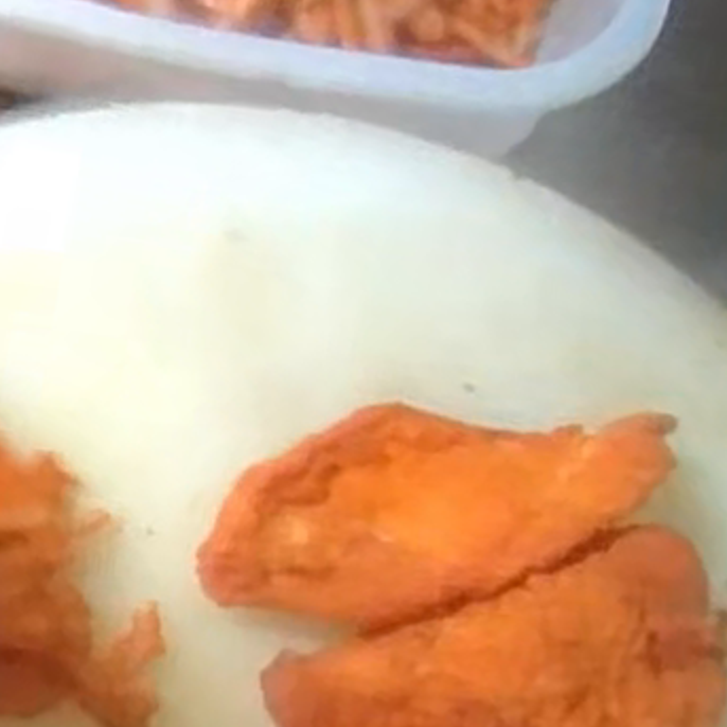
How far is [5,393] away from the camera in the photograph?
0.416m

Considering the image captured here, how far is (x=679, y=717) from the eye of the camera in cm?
38.3

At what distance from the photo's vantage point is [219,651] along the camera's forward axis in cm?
39.6

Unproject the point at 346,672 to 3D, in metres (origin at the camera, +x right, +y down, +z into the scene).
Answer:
(-0.004, 0.072, 0.355)

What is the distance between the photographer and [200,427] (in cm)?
42.6

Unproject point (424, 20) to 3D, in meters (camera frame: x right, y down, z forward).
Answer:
(0.024, -0.134, 0.582)

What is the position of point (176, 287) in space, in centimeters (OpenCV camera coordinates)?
(-5.5, -2.3, 43.6)

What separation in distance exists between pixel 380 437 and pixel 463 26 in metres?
0.239

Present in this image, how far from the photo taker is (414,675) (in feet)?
1.170

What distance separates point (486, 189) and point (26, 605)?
0.190m

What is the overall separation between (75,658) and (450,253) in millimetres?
165

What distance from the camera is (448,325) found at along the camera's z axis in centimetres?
44.6

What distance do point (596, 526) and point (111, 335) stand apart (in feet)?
0.478

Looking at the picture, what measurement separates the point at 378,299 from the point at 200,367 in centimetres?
5.7

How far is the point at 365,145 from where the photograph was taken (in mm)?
465

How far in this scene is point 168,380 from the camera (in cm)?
42.8

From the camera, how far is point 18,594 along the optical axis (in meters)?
0.377
